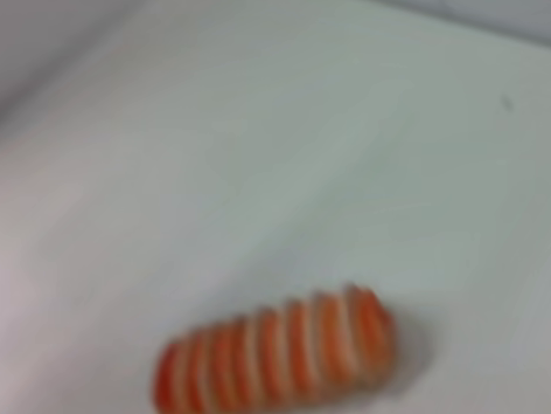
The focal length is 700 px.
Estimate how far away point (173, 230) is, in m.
0.508
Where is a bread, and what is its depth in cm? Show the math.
Pixel: (274, 354)
Edges: (153, 394), (396, 328)
Span in pixels = sqrt((396 - 153)^2 + (394 - 328)^2) = 252 px
Real span: about 13.1 cm
Depth = focal length * real span / span in pixels = 700 * 13.1 / 252 = 36.4 cm
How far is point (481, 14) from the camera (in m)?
0.508
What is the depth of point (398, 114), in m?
0.491
